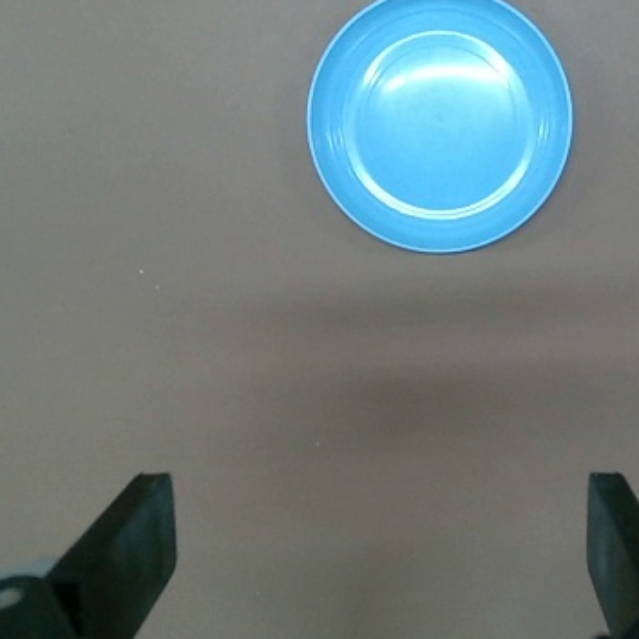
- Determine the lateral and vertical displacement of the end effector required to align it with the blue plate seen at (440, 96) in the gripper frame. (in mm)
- Move the gripper 20 mm to the right and 125 mm up.
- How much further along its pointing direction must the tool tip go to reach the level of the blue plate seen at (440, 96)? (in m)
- Around 0.384 m forward.
